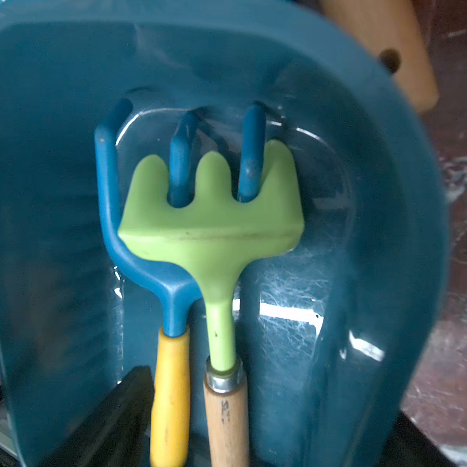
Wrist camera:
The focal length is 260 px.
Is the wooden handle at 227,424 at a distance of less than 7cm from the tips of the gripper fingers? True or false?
true
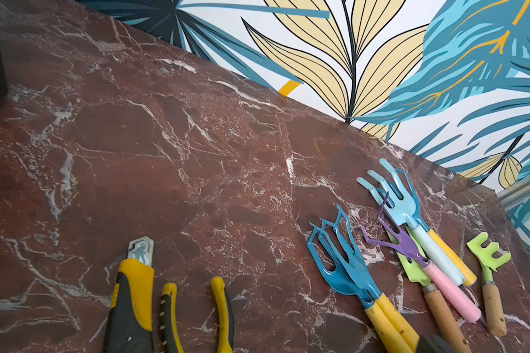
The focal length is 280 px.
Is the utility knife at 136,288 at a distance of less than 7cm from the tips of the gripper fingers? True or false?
false
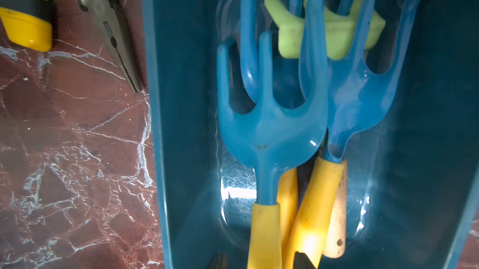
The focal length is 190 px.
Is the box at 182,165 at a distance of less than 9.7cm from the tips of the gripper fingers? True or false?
true
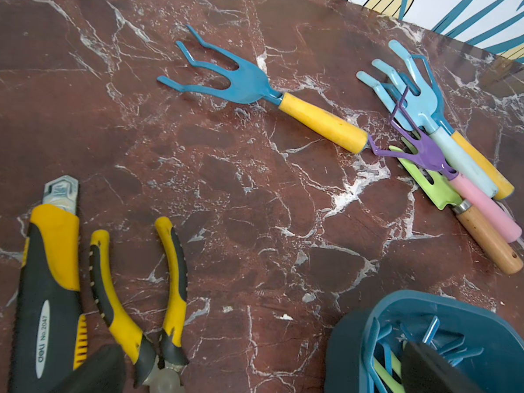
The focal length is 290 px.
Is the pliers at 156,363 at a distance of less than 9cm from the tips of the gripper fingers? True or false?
false
